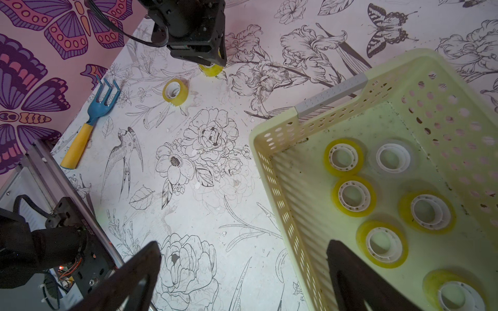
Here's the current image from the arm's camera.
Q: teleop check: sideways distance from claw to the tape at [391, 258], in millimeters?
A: right 175
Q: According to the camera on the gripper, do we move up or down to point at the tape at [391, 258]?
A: down
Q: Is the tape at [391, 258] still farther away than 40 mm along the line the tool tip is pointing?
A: Yes.
